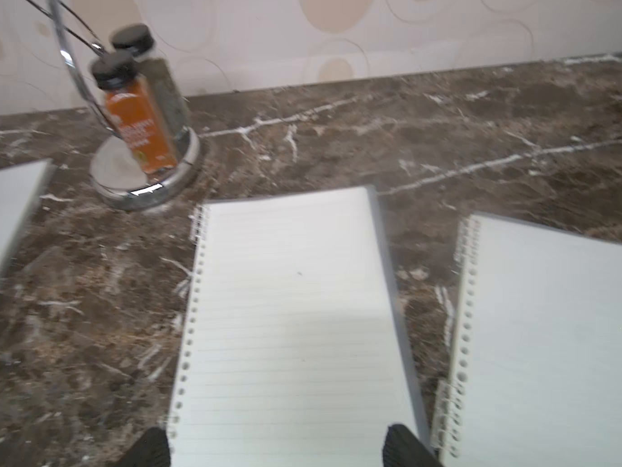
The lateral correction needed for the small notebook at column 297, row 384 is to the right.
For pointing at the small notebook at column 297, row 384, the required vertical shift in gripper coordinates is down.
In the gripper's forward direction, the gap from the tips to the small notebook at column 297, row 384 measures 11.0 cm.
